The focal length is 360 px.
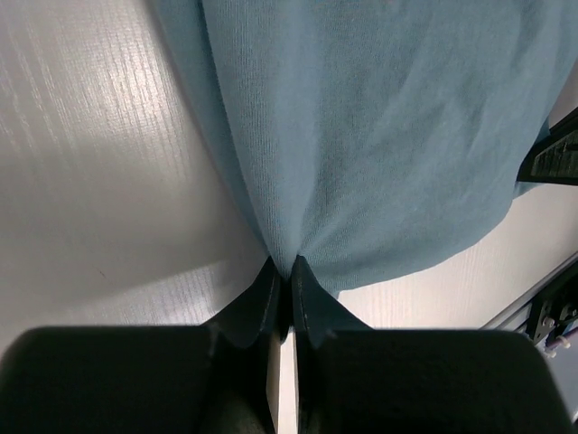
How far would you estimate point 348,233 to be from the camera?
0.175m

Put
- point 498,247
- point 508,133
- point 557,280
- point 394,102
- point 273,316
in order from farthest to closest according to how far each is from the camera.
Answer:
point 557,280 → point 498,247 → point 508,133 → point 394,102 → point 273,316

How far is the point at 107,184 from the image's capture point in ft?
0.362

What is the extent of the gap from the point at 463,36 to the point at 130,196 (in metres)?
0.175

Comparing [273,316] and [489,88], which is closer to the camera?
[273,316]

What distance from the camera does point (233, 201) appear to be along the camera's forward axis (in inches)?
5.33

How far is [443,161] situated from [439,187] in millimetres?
16

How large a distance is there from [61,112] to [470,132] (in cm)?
20.0

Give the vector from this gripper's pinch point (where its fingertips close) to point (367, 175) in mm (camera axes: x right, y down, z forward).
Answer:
(38, -40, 21)

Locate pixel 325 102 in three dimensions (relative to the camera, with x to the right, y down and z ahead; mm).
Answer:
(14, -50, 147)

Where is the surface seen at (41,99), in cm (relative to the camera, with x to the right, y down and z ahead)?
(-6.7, -3.3, 9.4)

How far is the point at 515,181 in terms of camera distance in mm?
244

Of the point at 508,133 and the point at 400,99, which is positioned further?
the point at 508,133

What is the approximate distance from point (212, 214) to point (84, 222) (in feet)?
0.139

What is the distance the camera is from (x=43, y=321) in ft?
0.373

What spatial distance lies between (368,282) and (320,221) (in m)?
0.058

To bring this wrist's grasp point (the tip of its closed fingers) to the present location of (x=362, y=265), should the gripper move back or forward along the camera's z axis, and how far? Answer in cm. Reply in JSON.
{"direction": "forward", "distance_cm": 4.0}

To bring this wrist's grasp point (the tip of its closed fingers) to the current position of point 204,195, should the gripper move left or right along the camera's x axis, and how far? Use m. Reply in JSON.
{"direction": "left", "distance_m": 0.030}

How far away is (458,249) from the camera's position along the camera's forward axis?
0.239 metres

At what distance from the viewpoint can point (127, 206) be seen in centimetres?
11.6

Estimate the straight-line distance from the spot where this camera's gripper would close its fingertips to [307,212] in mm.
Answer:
24

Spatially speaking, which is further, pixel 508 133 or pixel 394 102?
pixel 508 133

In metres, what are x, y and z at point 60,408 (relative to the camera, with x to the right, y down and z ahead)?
(-0.020, 0.016, 0.030)

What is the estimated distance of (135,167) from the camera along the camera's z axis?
113 mm

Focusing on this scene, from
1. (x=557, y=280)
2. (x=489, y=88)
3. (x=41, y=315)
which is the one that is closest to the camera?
(x=41, y=315)

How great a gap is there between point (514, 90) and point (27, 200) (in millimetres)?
249

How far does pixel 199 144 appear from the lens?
12.2 cm
